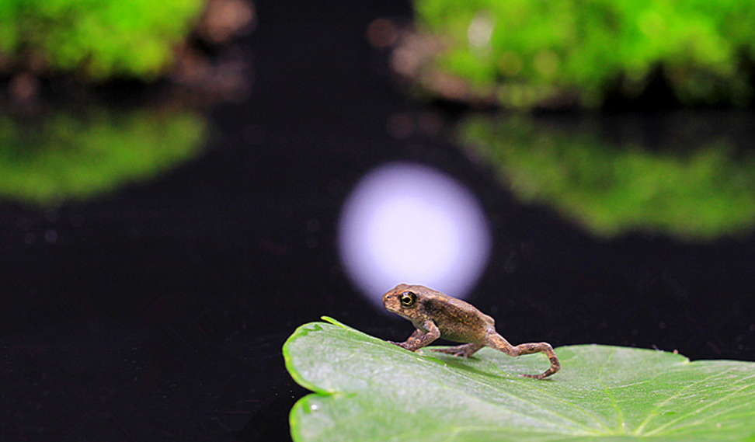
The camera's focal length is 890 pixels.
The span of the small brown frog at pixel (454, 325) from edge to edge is 0.006 m.
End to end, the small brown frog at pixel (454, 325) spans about 0.023 m.
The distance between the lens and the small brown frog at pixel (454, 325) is 0.108 m.
